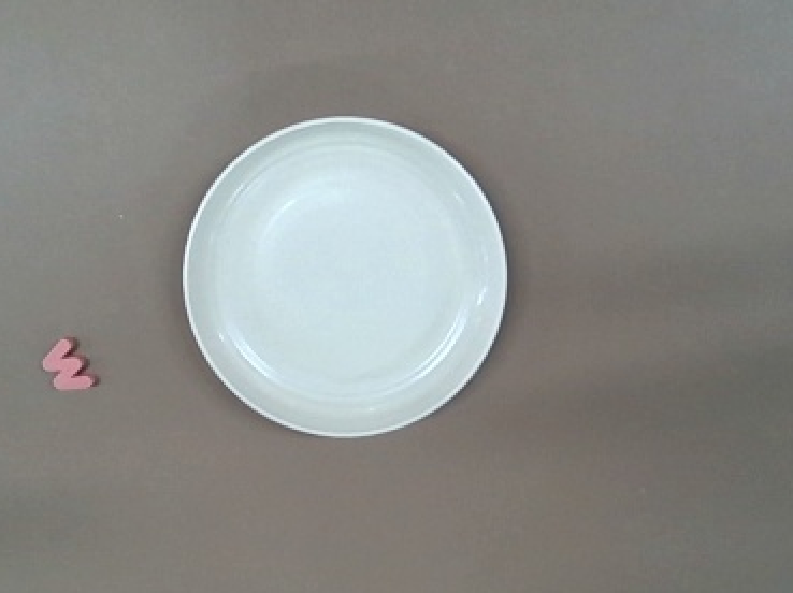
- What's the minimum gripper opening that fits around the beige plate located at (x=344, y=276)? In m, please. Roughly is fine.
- About 0.20m.
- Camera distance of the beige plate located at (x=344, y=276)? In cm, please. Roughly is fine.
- About 53cm.
